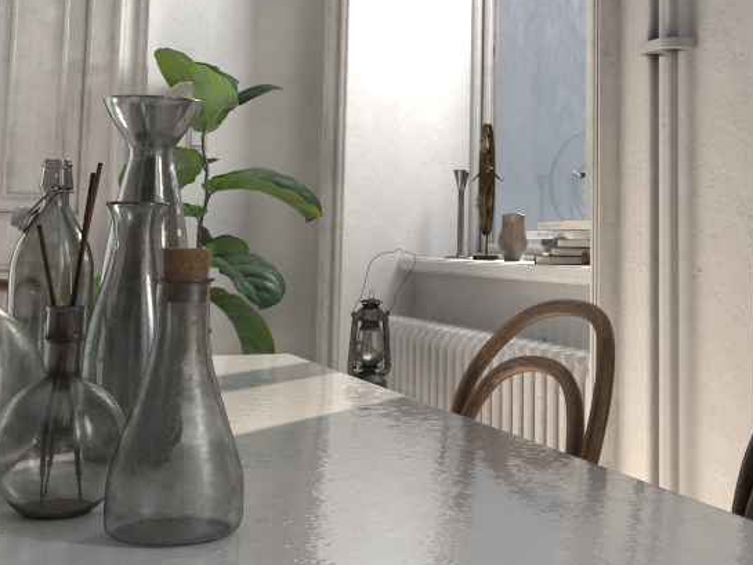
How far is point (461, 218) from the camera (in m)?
4.05
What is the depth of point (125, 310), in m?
1.18
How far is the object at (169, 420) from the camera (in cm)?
92.8
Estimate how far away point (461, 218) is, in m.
3.92
